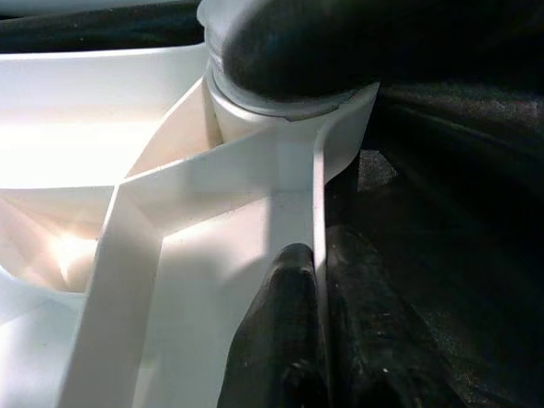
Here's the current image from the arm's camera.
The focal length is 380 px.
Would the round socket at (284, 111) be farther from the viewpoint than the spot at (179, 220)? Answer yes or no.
No
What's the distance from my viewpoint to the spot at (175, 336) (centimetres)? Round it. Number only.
12
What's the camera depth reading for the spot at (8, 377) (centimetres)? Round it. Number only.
13
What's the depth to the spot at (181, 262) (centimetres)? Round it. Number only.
14
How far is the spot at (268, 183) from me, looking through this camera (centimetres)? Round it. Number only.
14
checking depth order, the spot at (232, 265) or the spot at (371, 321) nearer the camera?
spot at (371, 321)
